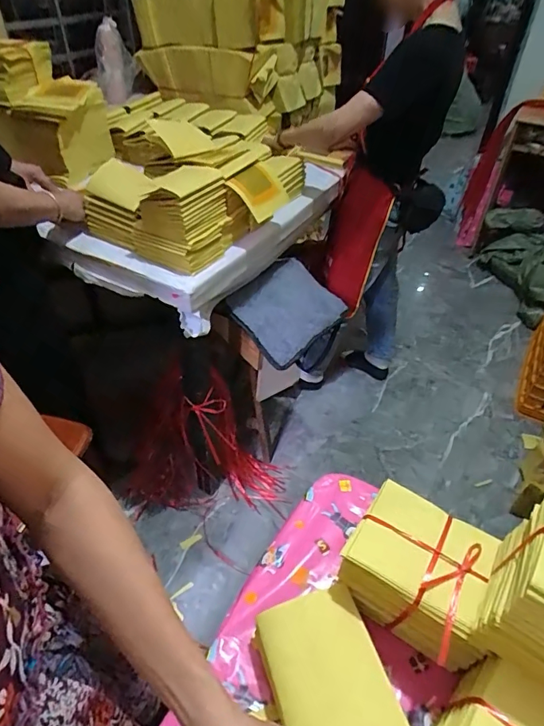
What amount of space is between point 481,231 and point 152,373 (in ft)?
6.177

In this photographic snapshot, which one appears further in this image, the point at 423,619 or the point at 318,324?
the point at 318,324

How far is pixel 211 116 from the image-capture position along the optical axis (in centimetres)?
140.6

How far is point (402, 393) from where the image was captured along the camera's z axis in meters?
1.846

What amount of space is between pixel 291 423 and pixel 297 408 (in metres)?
0.094

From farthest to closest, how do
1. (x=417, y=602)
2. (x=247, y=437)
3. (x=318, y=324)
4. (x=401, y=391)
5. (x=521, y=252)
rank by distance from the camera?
(x=521, y=252) > (x=401, y=391) > (x=247, y=437) > (x=318, y=324) > (x=417, y=602)

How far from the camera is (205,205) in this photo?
3.457 feet

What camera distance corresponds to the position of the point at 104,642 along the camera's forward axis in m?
0.423

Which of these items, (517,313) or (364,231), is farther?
(517,313)

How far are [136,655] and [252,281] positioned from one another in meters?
0.982

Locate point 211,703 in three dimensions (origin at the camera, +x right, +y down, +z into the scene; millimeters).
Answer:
(-46, 260, 349)

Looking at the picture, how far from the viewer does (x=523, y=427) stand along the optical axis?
1669 millimetres

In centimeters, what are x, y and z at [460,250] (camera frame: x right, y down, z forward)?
(106.4, -63.3, 257.7)

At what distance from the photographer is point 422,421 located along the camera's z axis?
1718mm

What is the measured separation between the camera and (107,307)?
1.465 metres

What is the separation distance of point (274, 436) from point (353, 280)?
2.133 feet

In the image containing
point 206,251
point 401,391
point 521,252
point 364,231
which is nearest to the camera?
point 206,251

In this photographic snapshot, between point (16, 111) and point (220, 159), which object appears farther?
point (16, 111)

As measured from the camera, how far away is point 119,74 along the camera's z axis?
181.2cm

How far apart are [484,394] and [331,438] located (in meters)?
0.638

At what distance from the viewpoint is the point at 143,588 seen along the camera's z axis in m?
0.373

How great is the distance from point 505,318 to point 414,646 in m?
1.872

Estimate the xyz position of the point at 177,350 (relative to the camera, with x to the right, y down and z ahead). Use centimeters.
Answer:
(-30.1, -3.9, 145.7)
